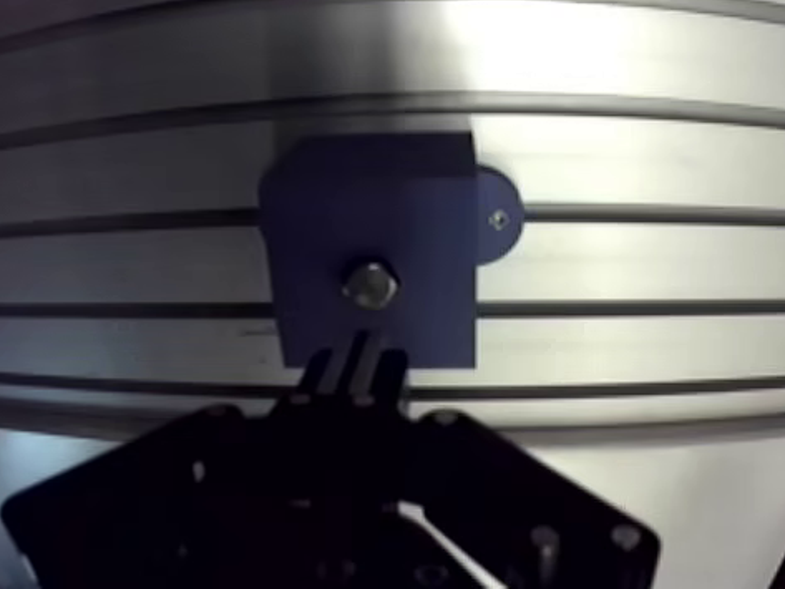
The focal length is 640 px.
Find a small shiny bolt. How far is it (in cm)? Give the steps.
Pixel: (370, 286)
Edge pixels: (354, 269), (387, 302)
Size in the image = sqrt((387 - 354)^2 + (302 - 269)^2) = 47 px
Physical size: about 1.6 cm
Depth = focal length * physical size / size in the image = 640 * 1.6 / 47 = 21.8 cm
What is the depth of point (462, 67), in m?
0.255
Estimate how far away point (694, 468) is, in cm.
34.6
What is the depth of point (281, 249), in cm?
21.4
